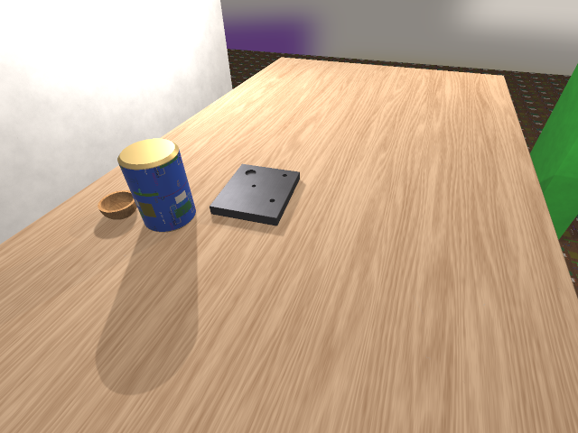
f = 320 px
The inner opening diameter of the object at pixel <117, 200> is 4.5 centimetres.
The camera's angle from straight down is 49 degrees.
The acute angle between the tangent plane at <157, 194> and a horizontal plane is 90 degrees.
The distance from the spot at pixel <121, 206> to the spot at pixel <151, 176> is 14.0 centimetres.
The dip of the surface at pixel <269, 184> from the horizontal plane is 0 degrees.
